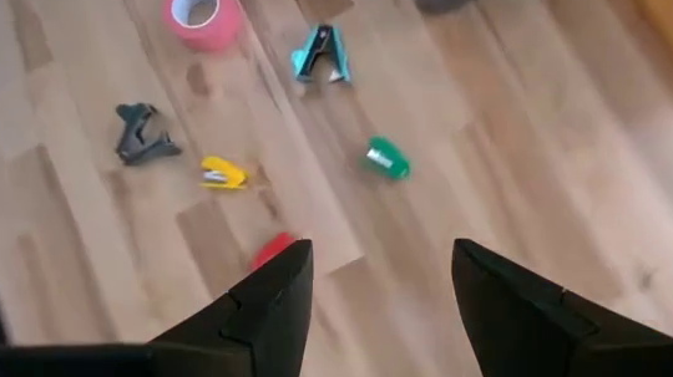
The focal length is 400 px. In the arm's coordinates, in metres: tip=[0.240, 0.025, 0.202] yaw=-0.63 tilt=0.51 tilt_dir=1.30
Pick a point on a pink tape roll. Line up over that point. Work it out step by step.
Pink tape roll: at (208, 36)
Going straight down, the gripper lands at: (417, 239)
Gap right in the picture ≈ -0.171 m
Gap up in the picture ≈ 0.170 m
Picture right, in the arm's axes = (cos(yaw), sin(yaw)) = (cos(-0.63), sin(-0.63)) = (0.808, -0.589)
Picture up, in the arm's axes = (-sin(yaw), cos(yaw)) = (0.589, 0.808)
Move = gap right × picture right + gap up × picture up = -0.171 × (0.808, -0.589) + 0.170 × (0.589, 0.808) = (-0.038, 0.238) m
Target = tip + move = (0.240, 0.025) + (-0.038, 0.238) = (0.202, 0.263) m
Distance to move = √((-0.038)² + 0.238²) = 0.241 m
Lined up before the move (within 0.02 m)? 0.241 ≥ 0.02, so no
